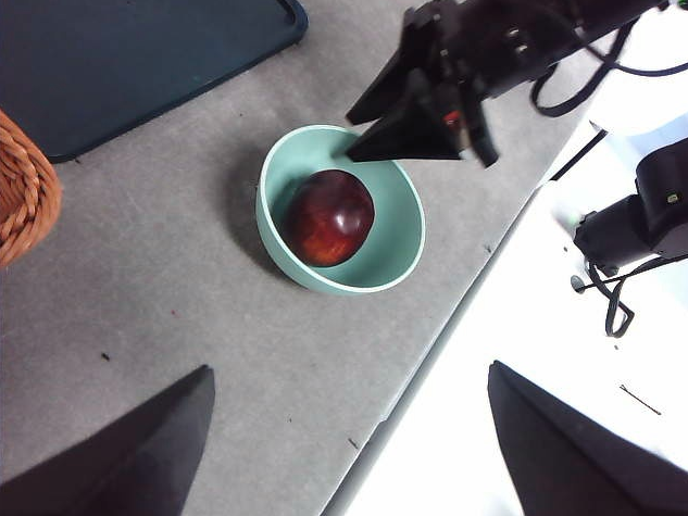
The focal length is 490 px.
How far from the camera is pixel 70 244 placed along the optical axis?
28.7 cm

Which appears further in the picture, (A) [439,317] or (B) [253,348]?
(A) [439,317]

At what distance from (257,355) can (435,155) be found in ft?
0.567

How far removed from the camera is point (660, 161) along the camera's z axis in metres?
0.436

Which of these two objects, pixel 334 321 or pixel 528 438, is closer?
pixel 528 438

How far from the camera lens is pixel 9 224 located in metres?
0.221

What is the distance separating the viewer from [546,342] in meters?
0.440

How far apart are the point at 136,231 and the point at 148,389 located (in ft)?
0.315

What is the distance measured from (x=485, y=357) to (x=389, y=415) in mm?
104

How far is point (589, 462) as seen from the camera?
77 mm

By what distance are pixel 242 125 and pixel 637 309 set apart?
443 millimetres

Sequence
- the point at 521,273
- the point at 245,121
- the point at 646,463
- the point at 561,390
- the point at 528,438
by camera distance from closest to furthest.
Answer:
the point at 646,463, the point at 528,438, the point at 245,121, the point at 561,390, the point at 521,273

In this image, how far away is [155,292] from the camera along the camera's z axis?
0.300m

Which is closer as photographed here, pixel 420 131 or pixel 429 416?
pixel 420 131

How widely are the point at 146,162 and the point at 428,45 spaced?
19.8 cm

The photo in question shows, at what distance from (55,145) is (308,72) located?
8.31 inches

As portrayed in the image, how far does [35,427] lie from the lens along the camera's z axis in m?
0.249

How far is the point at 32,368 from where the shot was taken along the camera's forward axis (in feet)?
0.845

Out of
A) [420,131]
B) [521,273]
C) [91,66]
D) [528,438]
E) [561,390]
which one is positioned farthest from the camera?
[521,273]

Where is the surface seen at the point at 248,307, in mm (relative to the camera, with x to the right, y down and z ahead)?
(-63, 33, 324)

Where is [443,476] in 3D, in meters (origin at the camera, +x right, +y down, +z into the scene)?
(0.070, 0.152, 0.344)

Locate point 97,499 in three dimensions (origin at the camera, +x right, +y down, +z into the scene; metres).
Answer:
(-0.038, 0.037, 0.076)

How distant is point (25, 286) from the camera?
269 mm
